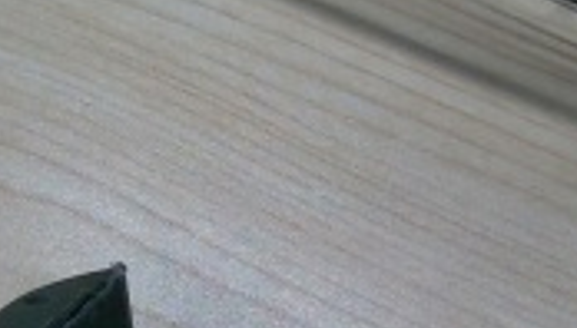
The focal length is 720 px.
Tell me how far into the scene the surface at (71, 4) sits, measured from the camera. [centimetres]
14.5 cm
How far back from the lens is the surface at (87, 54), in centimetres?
13.7 cm
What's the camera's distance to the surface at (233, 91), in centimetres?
12.8 cm
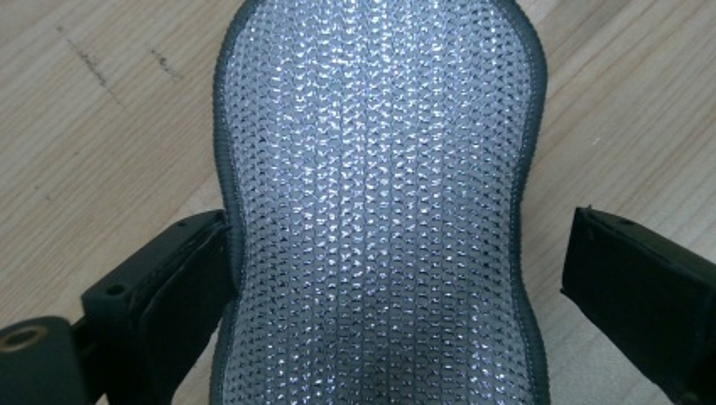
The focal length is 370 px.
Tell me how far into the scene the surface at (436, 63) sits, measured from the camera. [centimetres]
8.0 cm
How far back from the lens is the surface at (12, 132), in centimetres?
13.7 cm
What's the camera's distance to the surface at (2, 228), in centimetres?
13.5 cm
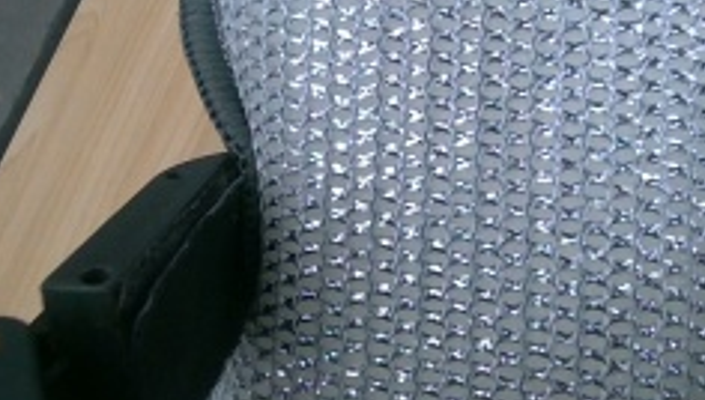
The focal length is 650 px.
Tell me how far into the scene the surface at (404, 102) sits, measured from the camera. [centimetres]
8.3 cm
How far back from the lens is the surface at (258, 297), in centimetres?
9.0 cm
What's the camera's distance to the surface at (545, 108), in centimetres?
8.1 cm
